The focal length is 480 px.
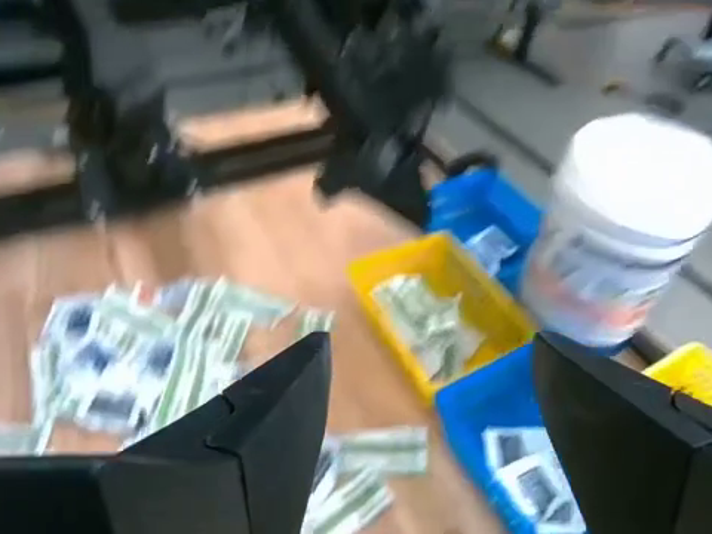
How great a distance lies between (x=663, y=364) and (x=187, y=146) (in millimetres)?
612

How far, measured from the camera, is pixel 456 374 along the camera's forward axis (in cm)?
40.7

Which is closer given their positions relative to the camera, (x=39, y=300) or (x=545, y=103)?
(x=39, y=300)

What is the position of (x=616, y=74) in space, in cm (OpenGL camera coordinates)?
(169.4, 125.1, -297.5)

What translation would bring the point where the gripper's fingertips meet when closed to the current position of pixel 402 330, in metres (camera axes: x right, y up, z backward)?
(0.023, -0.038, -0.317)

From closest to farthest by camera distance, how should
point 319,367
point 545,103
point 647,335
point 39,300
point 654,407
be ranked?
point 654,407, point 319,367, point 647,335, point 39,300, point 545,103

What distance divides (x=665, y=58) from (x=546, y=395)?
4.058 meters

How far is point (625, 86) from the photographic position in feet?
9.361

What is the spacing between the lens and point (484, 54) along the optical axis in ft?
10.316

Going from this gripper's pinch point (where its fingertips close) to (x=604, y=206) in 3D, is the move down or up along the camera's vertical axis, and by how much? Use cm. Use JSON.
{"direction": "up", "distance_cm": 5.7}

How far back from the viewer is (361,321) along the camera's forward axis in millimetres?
471

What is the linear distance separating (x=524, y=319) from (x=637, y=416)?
0.352 m

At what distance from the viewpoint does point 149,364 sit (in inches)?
16.86

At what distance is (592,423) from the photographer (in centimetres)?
7.7

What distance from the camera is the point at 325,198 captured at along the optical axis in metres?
0.328

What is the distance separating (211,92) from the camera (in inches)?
102.96

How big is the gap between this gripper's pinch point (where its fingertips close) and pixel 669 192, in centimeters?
25.5

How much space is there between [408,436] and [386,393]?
0.046 metres

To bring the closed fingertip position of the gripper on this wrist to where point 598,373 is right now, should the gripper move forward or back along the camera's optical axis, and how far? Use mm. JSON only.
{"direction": "back", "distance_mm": 30}

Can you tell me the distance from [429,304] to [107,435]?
0.930 ft

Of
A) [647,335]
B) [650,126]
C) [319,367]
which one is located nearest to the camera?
[319,367]

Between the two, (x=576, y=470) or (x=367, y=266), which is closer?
(x=576, y=470)

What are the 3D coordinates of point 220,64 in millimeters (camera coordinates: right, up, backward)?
(-795, 1195, -2885)

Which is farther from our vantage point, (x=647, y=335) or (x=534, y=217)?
(x=534, y=217)

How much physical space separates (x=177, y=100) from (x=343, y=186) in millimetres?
2544

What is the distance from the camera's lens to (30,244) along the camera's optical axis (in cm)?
54.2

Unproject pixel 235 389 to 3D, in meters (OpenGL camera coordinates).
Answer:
(-0.019, -0.019, -0.077)
